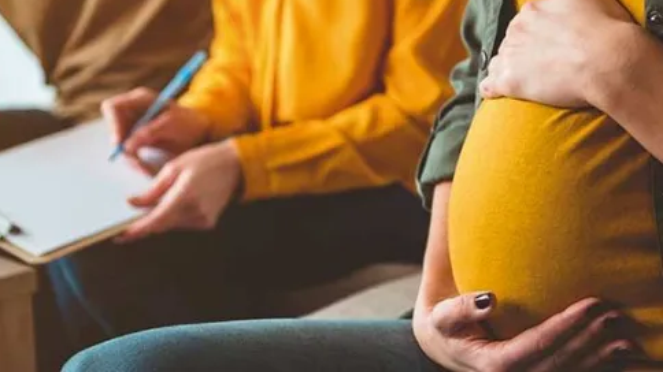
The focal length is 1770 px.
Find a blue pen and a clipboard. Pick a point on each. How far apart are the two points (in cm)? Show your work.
Blue pen: pixel (165, 97), depth ≈ 191.4 cm
Clipboard: pixel (41, 194), depth ≈ 178.5 cm
Offset across the image ≈ 15.4 cm
Depth offset = 191.4 - 178.5 = 12.9 cm
Total distance = √(offset across the image² + depth offset²) = √(15.4² + 12.9²) = 20.1 cm
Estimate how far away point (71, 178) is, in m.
1.812
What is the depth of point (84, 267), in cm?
186.9
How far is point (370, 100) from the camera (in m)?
1.825
